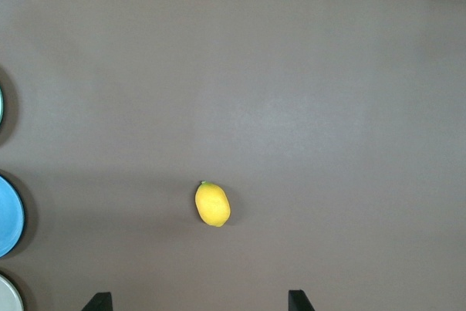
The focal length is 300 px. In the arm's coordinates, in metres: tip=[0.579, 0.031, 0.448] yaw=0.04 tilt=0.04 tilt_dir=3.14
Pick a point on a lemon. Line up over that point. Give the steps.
Lemon: at (211, 200)
Spot straight below the gripper: (221, 194)
Error right in the image ~ -0.017 m
Error up in the image ~ -0.009 m
Image right, in the arm's axes = (cos(yaw), sin(yaw)) = (cos(0.04), sin(0.04)) = (0.999, 0.040)
Image up, in the arm's axes = (-sin(yaw), cos(yaw)) = (-0.040, 0.999)
Move = error right * image right + error up * image up = -0.017 * (0.999, 0.040) + (-0.009) * (-0.040, 0.999) = (-0.017, -0.010) m
New position = tip + move = (0.579, 0.031) + (-0.017, -0.010) = (0.562, 0.021) m
Distance to move = sqrt((-0.017)**2 + (-0.010)**2) = 0.01972 m
Lined up before the move (within 0.02 m)? 0.01972 < 0.02, so yes
